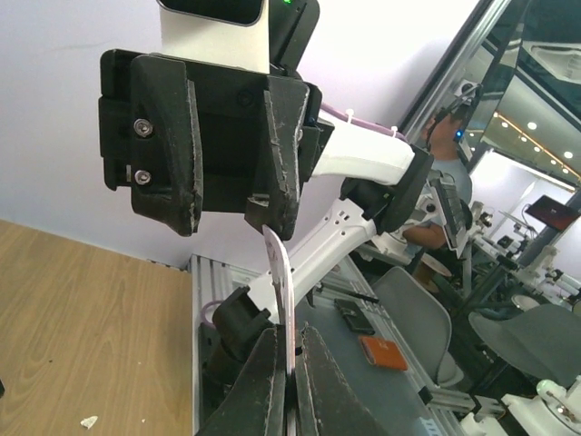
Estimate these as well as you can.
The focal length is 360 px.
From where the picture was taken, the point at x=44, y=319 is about 48cm away.
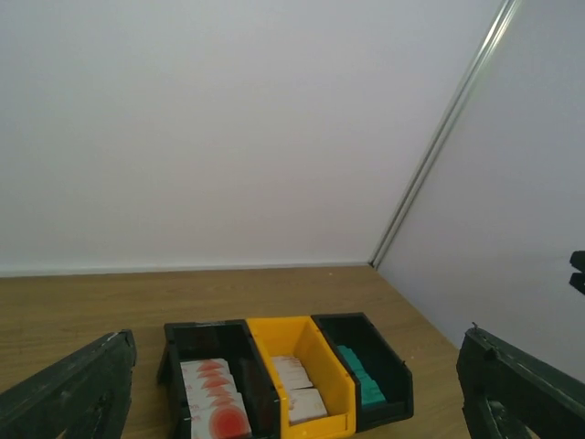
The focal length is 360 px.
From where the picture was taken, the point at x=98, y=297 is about 58cm away.
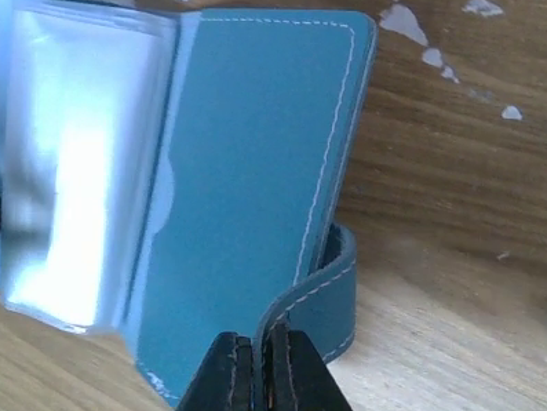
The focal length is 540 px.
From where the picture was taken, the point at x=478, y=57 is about 13cm away.
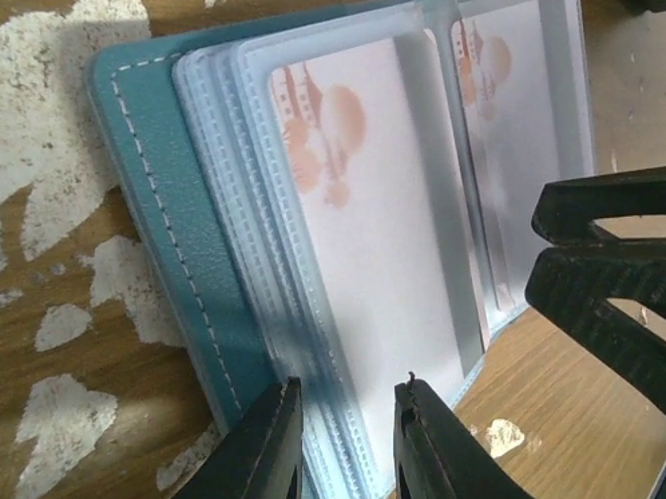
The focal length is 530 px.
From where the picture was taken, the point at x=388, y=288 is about 11cm away.
